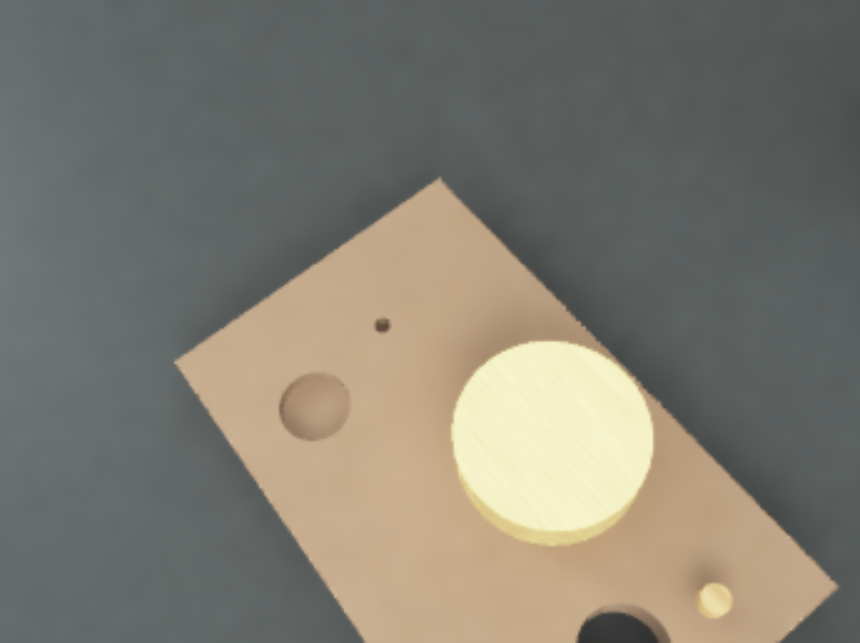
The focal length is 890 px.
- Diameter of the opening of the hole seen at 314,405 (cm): 2cm
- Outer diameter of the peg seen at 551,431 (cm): 5cm
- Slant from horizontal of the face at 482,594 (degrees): 0°
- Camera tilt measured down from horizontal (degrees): 64°
